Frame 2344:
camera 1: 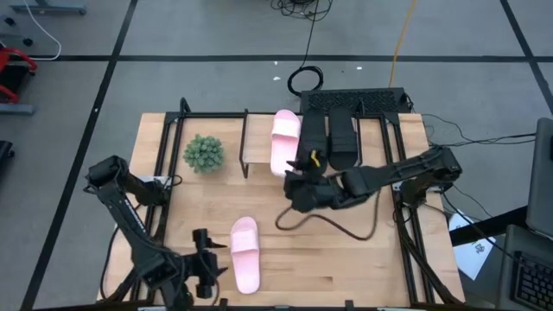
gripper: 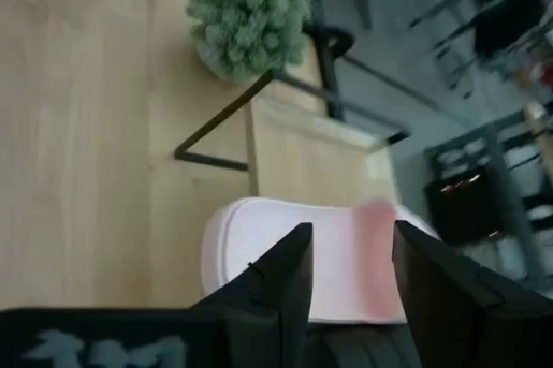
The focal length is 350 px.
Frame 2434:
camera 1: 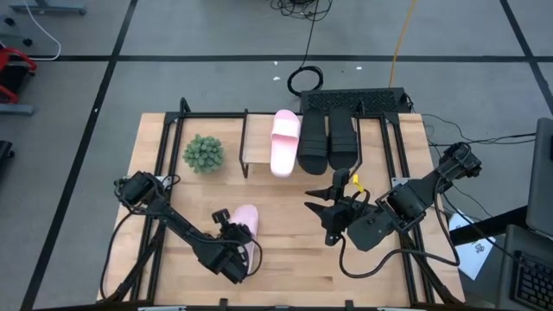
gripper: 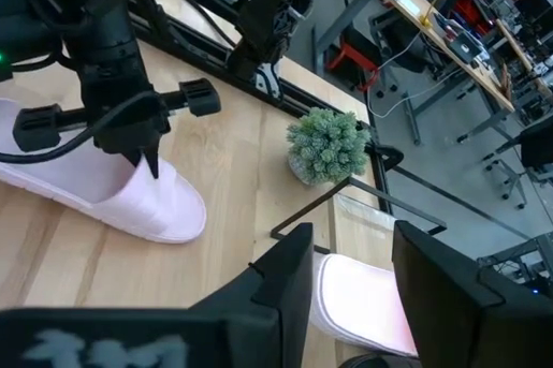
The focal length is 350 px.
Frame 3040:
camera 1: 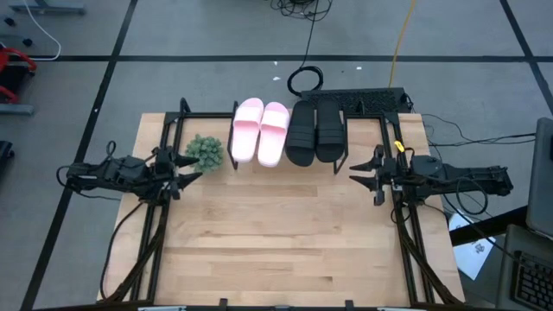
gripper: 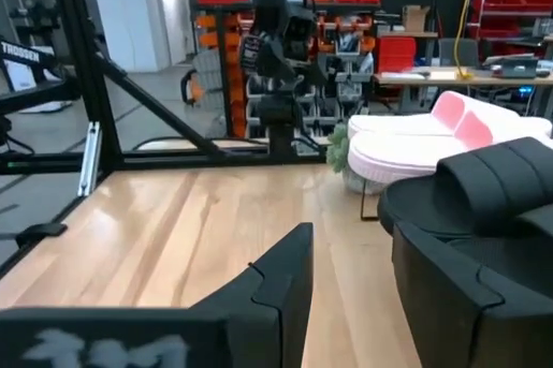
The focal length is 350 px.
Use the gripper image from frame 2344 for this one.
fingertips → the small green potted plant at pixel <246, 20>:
13.2 inches.
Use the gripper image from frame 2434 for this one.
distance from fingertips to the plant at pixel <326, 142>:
17.6 inches.
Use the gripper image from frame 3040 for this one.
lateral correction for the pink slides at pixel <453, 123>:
Right.
